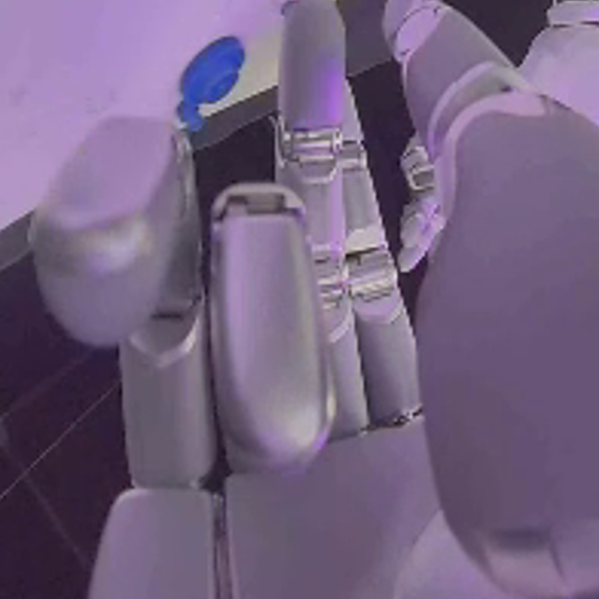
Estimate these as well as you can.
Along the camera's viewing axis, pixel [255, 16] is 31.2 cm out.
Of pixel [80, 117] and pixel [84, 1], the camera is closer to pixel [84, 1].
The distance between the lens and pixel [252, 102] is 48.3 cm.
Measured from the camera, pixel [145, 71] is 26.8 cm away.
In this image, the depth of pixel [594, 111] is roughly 25.7 cm.
